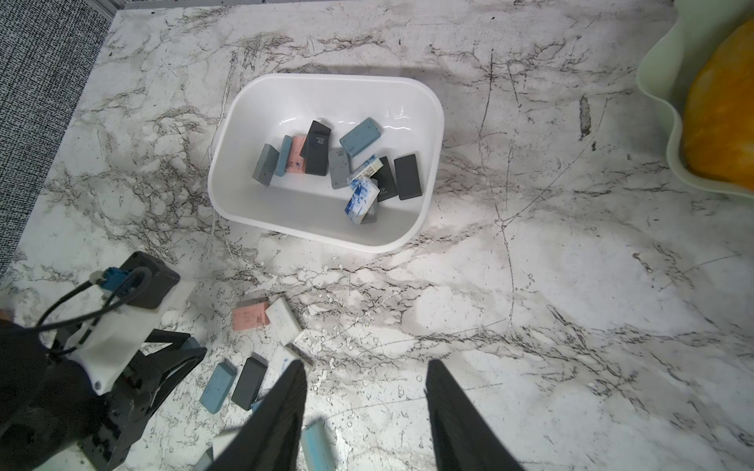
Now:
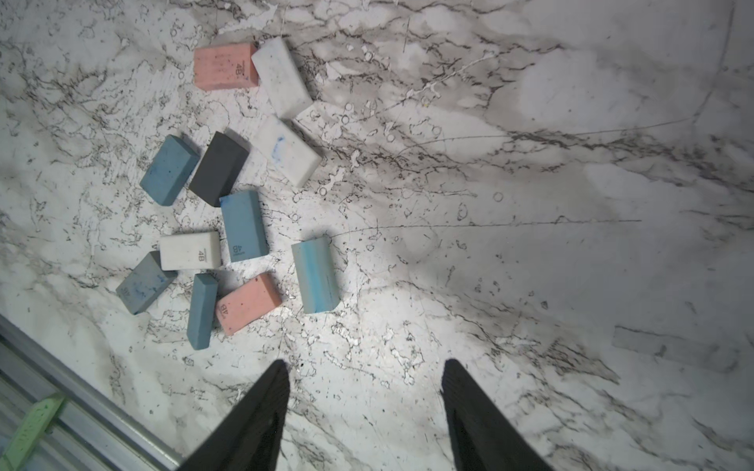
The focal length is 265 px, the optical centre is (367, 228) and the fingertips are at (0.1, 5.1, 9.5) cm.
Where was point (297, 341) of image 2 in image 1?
out of view
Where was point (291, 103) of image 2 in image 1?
[290, 337]
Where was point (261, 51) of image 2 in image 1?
[270, 307]
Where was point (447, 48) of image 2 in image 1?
[373, 291]
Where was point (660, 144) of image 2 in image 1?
[497, 334]
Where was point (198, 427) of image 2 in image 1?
out of view
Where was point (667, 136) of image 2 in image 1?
[499, 329]
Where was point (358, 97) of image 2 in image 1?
[329, 324]
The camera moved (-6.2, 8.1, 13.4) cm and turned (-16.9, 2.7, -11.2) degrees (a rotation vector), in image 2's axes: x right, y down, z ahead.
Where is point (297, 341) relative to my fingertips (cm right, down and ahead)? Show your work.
In image 1: out of view, so can't triangulate
Depth by eye ≈ 19.1 cm
Right of the camera ≈ -5.0 cm
Down from the camera ≈ 7.6 cm
From the fingertips = (right, down, depth) - fingertips = (-5.0, 7.6, 19.1) - (0.1, 5.1, 9.5) = (-5.1, 2.5, 9.6) cm
Would the fingertips close on that exact spot? no
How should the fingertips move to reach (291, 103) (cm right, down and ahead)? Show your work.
In image 1: (290, 337)
Lens distortion: small, but non-square pixels can throw off triangulation
Depth by eye ≈ 17.7 cm
Right of the camera ≈ -5.1 cm
Down from the camera ≈ -7.8 cm
From the fingertips = (right, down, depth) - fingertips = (-5.1, -7.8, 17.7) - (0.1, 5.1, 9.5) = (-5.2, -12.9, 8.2) cm
Would the fingertips close on that exact spot? no
